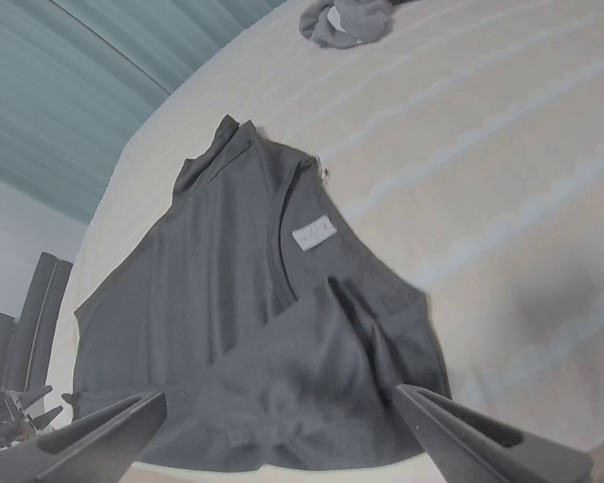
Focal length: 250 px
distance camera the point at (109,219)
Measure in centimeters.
66.7

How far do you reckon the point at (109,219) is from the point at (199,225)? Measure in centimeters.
60.3

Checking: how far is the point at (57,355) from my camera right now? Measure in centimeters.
49.8

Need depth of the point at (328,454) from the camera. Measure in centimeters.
11.7

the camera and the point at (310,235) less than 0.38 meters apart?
Yes.

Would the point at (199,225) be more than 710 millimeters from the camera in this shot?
No.

